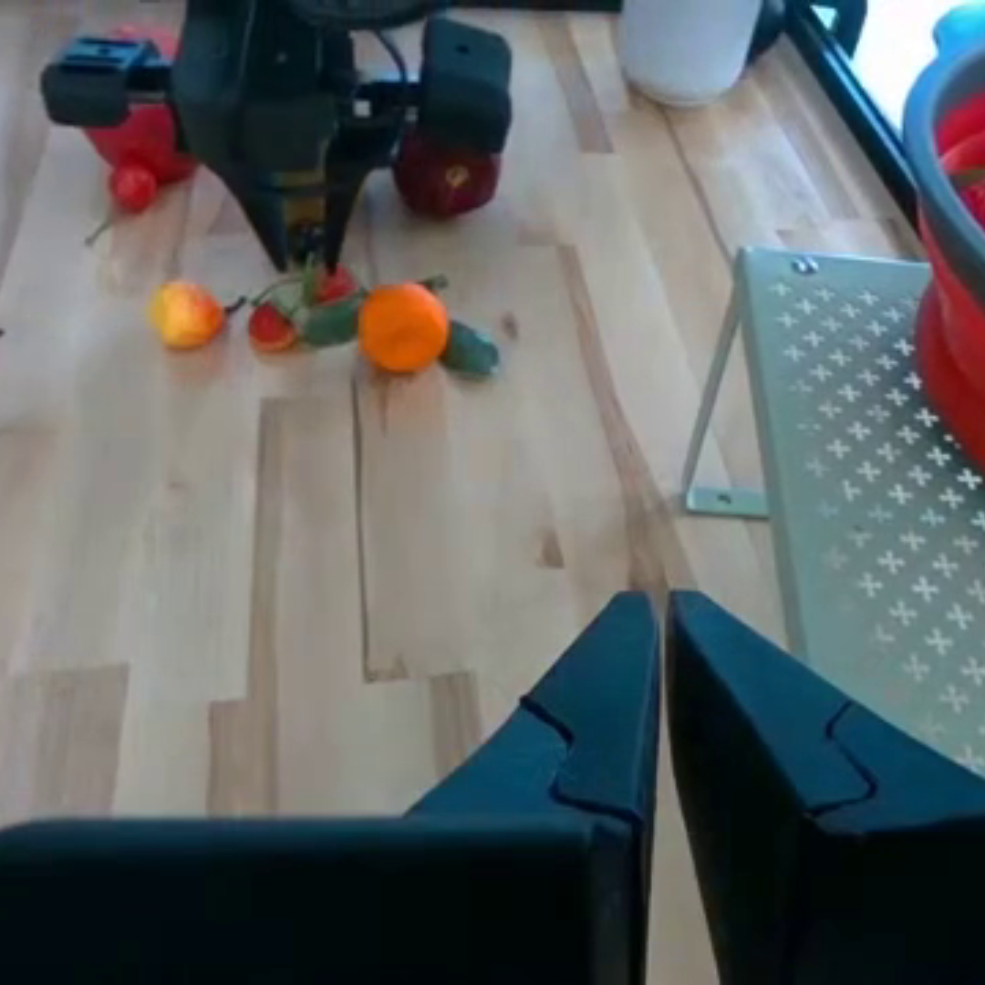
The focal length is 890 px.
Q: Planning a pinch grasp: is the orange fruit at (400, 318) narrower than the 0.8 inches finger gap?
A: No
